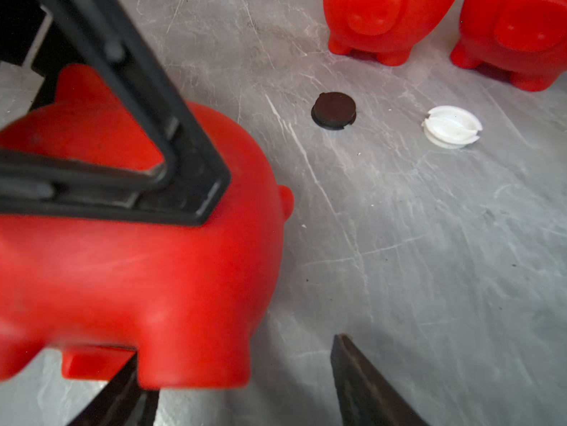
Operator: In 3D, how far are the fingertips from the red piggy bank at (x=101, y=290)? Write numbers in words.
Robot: six centimetres
